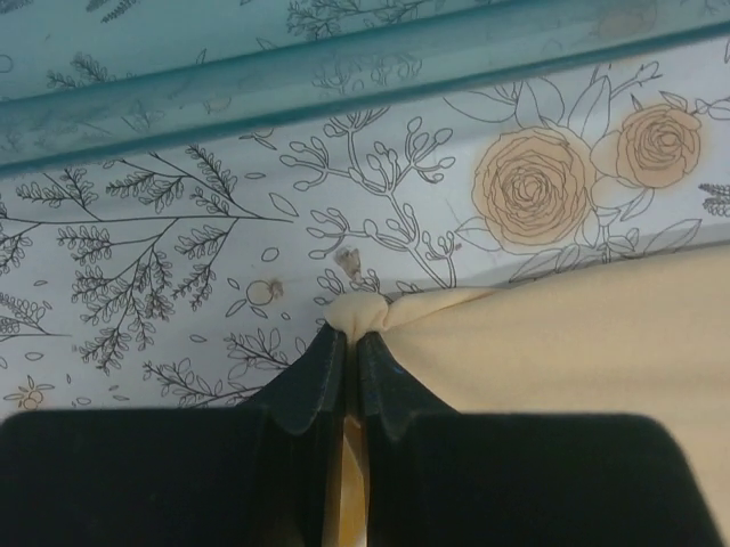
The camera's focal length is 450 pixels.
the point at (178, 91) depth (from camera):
144 mm
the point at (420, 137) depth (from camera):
144 mm
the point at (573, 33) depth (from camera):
138 mm
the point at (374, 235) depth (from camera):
148 mm
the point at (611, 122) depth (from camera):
141 mm
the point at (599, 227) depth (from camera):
145 mm
